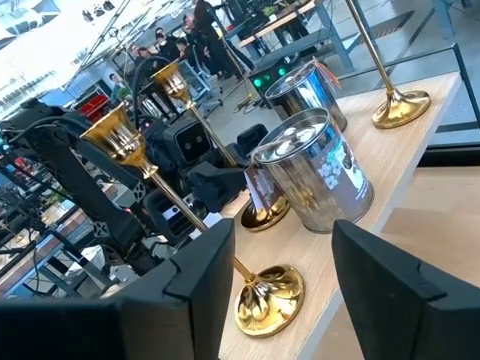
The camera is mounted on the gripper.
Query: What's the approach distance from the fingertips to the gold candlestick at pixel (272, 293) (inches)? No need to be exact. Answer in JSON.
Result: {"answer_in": 5}
